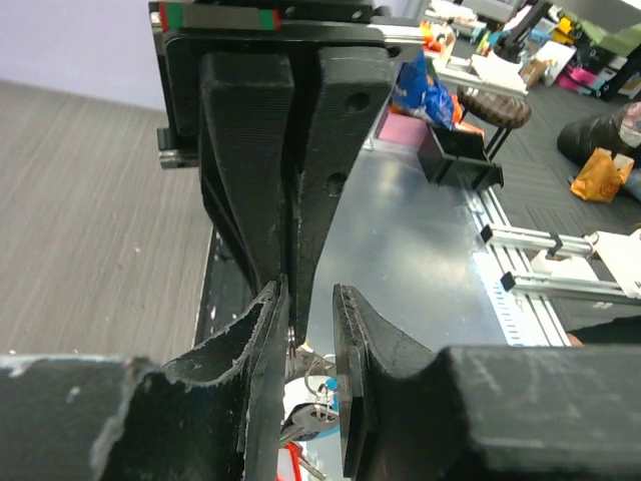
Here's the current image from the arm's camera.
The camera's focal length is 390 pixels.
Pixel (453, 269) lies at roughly 690 mm from the camera.
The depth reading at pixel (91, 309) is 480 mm.
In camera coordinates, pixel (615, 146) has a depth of 2674 mm.
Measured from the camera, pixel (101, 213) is 575 mm away.
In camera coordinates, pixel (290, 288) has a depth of 156 mm.
